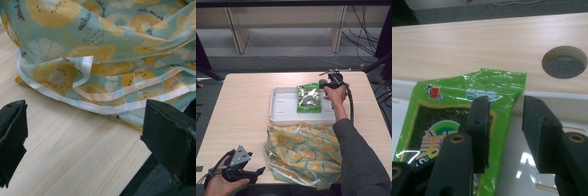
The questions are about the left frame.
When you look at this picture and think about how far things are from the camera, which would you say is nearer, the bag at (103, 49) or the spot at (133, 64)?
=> Should be the bag at (103, 49).
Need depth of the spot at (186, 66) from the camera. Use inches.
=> About 8.2 inches from the camera.
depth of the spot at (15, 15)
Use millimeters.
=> Roughly 144 millimeters from the viewpoint.
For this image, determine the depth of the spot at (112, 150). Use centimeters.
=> About 16.6 centimeters from the camera.
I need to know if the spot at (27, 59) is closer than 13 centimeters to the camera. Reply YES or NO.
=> NO.
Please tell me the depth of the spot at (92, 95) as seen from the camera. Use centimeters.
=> It's about 15.9 centimeters away.
